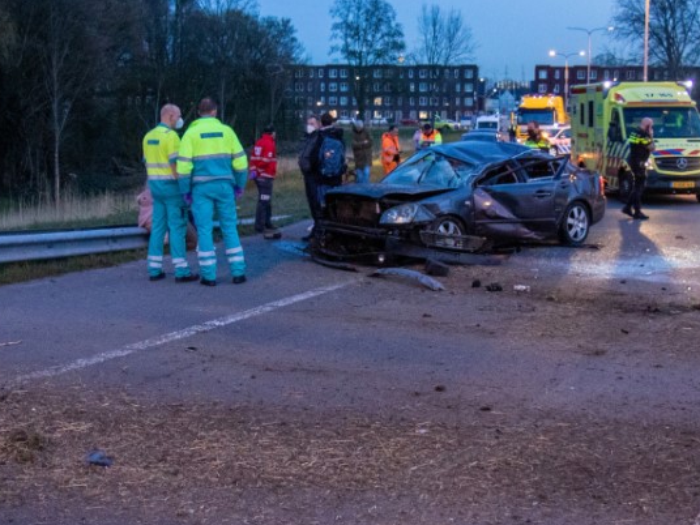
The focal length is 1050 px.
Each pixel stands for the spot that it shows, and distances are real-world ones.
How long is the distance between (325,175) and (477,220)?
295 centimetres

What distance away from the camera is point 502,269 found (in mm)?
12317

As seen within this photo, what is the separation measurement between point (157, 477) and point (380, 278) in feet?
21.5

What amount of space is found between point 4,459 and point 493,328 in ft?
14.7

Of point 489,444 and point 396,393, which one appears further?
point 396,393

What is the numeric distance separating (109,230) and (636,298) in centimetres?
637

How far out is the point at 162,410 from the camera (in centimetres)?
620

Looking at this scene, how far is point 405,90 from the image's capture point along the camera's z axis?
7885cm

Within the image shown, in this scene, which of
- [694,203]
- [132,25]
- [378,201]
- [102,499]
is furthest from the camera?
[132,25]

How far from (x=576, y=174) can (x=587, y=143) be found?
45.3 ft

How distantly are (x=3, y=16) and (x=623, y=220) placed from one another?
1957cm

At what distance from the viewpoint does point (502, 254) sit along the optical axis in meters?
13.7

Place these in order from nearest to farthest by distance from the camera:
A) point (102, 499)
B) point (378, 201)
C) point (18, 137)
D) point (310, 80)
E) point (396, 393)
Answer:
1. point (102, 499)
2. point (396, 393)
3. point (378, 201)
4. point (18, 137)
5. point (310, 80)

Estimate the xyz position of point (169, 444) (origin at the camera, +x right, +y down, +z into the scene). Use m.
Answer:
(-0.94, 0.95, 5.59)

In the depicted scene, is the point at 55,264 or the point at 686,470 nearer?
the point at 686,470

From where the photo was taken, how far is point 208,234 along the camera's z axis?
10685 millimetres

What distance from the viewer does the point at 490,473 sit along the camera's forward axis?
5124mm

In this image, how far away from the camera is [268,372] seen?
7126 mm

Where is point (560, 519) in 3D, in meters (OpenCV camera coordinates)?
(0.92, 1.12, 4.56)

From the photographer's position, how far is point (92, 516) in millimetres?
4662

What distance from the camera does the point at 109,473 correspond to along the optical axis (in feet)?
17.0

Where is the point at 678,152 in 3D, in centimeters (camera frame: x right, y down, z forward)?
(717, -240, 2236)

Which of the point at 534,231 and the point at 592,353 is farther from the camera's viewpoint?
the point at 534,231
